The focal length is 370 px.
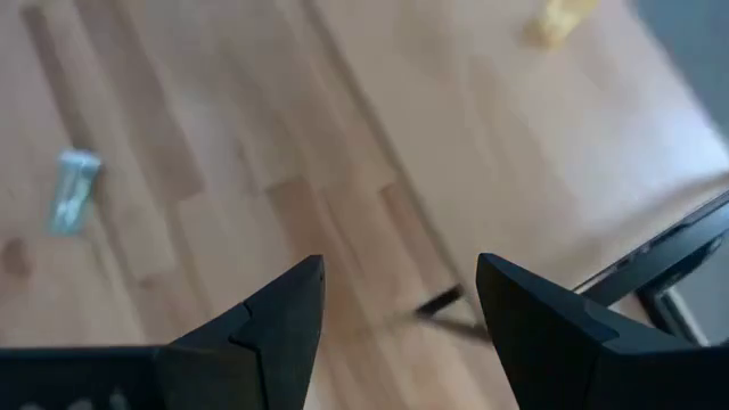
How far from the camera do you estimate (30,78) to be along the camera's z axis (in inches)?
12.70

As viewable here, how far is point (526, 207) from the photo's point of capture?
202 millimetres

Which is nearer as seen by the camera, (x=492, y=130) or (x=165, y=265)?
(x=492, y=130)

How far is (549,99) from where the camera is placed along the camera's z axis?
0.221 meters

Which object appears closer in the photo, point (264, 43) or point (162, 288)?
point (162, 288)

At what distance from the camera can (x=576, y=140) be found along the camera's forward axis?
0.218m

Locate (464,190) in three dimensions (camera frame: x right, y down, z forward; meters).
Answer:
(0.050, -0.008, 0.199)

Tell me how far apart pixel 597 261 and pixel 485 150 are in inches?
3.38

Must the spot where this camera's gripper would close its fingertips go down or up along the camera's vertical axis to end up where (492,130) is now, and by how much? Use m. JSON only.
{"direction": "up", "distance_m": 0.061}

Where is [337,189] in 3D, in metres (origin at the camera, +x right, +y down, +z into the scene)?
(-0.031, -0.014, 0.342)

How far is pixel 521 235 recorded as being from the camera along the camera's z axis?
19.8 cm

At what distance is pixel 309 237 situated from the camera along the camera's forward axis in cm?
32.9

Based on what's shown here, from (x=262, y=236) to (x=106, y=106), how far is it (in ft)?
0.602

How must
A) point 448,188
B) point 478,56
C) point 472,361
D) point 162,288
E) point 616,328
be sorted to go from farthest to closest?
point 472,361 > point 162,288 > point 478,56 > point 448,188 > point 616,328

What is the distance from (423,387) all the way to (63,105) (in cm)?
40.1

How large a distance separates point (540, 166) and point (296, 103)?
23.5 cm

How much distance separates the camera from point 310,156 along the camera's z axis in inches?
13.60

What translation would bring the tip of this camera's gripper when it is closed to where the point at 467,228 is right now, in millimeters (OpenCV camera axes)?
(40, -6, 85)

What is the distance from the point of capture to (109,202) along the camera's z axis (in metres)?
0.309

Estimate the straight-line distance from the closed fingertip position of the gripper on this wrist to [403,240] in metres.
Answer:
0.234

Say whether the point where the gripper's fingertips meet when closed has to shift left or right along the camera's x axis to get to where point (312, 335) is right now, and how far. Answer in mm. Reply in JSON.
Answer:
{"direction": "left", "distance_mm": 25}

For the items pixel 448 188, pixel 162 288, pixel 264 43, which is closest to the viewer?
pixel 448 188

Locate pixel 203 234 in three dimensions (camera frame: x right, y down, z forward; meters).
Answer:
(-0.144, 0.025, 0.315)

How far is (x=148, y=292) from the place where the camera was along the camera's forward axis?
29.9 cm

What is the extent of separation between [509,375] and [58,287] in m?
0.347

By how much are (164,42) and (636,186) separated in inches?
15.90

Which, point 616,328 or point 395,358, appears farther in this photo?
point 395,358
